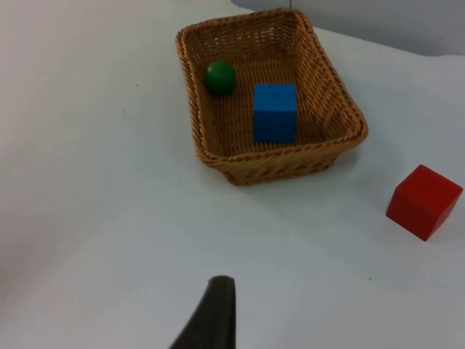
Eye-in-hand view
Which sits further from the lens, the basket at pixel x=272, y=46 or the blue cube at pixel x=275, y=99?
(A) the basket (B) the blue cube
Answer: (A)
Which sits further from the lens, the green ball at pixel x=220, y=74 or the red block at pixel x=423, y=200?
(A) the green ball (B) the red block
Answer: (A)
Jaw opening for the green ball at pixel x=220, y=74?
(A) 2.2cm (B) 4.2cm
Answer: (B)
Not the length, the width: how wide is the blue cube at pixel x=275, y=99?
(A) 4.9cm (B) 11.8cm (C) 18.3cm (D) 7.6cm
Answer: (A)
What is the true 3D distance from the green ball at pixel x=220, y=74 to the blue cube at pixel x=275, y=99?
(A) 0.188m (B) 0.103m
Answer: (B)
